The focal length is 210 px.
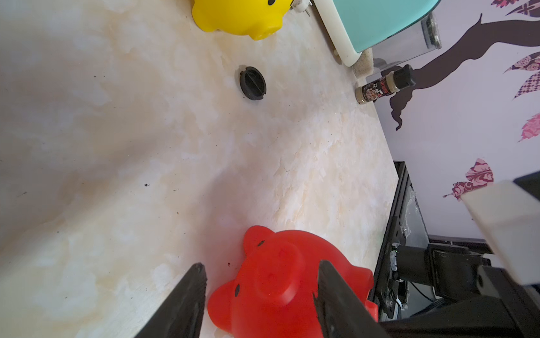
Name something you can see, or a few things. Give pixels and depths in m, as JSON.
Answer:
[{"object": "spare plug", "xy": [252, 84], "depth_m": 0.244}]

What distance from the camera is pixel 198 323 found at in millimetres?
89

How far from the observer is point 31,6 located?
0.386ft

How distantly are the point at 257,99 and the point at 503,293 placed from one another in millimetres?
238

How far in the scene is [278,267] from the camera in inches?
5.88

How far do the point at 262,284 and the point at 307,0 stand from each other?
362mm

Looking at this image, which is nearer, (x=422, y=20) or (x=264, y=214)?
(x=264, y=214)

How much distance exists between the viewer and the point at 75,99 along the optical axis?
131mm

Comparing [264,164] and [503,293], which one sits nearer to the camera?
[503,293]

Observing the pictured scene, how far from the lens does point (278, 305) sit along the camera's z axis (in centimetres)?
13.9

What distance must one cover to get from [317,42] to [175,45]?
0.289 meters

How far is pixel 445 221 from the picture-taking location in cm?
72.0

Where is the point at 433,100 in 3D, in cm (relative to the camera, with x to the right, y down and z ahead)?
(42.2, -16.9, 56.9)

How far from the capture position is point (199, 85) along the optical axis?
19.9 cm

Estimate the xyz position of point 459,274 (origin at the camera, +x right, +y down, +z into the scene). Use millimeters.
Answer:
(309, 160, 383)

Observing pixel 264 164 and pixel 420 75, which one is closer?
pixel 264 164

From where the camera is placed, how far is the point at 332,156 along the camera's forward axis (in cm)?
37.1

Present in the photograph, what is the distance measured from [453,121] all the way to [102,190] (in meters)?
0.738
